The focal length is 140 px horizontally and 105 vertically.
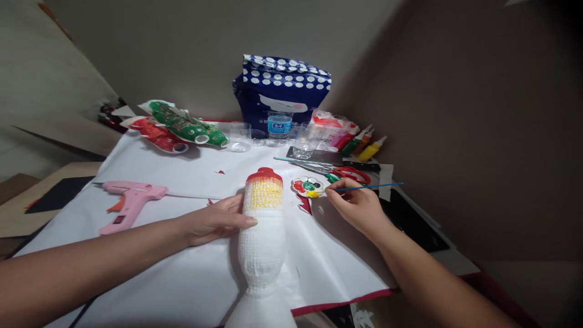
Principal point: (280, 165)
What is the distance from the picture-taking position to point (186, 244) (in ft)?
0.654

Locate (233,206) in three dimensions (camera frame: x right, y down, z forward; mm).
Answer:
(-76, 90, 233)

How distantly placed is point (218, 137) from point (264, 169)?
213 mm

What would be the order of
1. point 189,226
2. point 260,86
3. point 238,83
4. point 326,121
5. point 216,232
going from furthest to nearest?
point 326,121, point 238,83, point 260,86, point 216,232, point 189,226

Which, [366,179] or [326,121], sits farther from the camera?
[326,121]

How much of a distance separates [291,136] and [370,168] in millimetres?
267

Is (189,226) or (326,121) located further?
(326,121)

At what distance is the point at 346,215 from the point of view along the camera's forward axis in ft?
0.747

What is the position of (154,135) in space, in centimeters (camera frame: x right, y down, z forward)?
(-30.2, -9.5, 34.3)

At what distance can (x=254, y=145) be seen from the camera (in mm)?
458

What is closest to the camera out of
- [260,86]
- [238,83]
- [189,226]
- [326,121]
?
[189,226]

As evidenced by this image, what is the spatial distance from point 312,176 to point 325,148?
7.17 inches

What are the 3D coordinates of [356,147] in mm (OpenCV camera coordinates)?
(244, -75, 457)

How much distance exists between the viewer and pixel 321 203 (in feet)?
1.019

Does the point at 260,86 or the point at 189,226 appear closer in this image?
the point at 189,226

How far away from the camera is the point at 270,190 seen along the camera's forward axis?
223 millimetres

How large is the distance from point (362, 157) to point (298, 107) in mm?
280

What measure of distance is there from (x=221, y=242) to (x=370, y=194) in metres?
0.261

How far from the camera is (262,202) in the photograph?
208mm

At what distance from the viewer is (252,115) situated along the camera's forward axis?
0.424m

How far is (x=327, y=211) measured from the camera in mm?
301

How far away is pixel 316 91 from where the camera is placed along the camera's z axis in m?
0.346

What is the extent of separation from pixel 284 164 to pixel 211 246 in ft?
0.887
